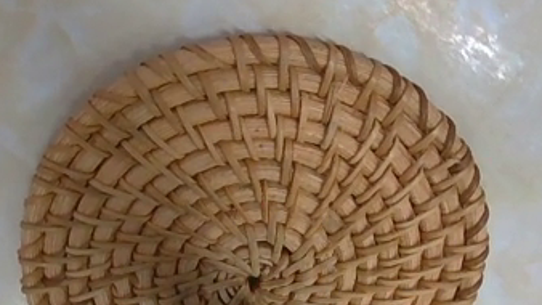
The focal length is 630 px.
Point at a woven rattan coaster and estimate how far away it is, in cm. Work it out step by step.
Position in the image: (276, 177)
Edges: (26, 293), (478, 180)
Span in pixels = √((478 − 26)² + (293 − 180)²) = 466 px
Actual span ≈ 10.5 cm
Depth = focal length × actual span / span in pixels = 630 × 10.5 / 466 = 14.2 cm
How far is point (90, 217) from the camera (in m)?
0.14
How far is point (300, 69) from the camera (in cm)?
12.7
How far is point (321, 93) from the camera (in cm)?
12.9
